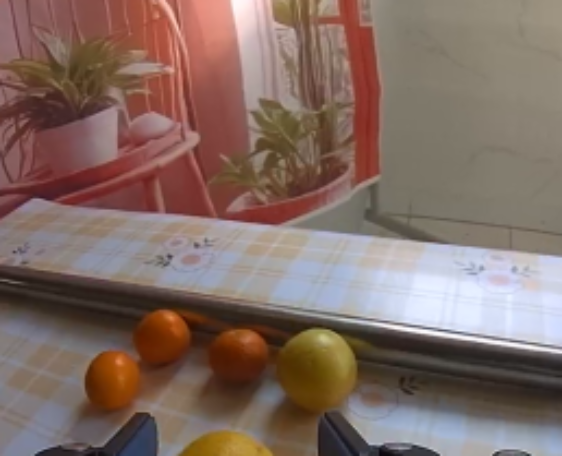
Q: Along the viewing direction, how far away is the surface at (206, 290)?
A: about 41.6cm
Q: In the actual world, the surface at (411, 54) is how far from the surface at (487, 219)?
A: about 49.1cm
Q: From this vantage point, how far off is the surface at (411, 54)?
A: about 123.6cm
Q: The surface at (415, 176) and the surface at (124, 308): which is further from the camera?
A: the surface at (415, 176)
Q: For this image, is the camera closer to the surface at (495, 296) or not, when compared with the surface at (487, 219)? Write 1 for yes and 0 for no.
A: 1
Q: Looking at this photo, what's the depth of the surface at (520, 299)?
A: about 36.6cm
